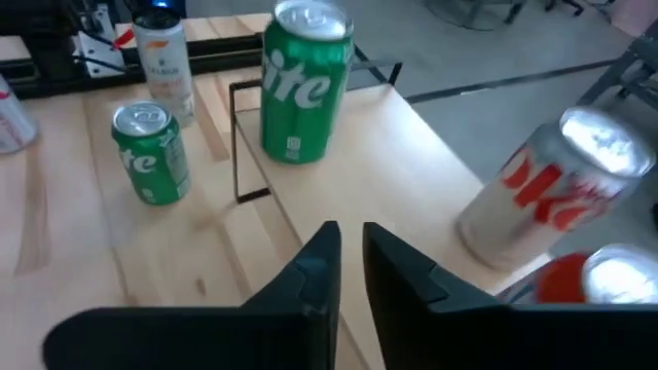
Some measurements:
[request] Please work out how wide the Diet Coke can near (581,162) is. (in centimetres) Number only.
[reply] 5.9
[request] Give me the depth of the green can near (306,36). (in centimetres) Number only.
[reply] 21.3
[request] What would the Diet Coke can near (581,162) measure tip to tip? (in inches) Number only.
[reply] 5.2
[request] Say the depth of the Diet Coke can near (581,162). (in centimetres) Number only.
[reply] 19.2
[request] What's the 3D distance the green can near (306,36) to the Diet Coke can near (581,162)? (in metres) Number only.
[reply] 0.181
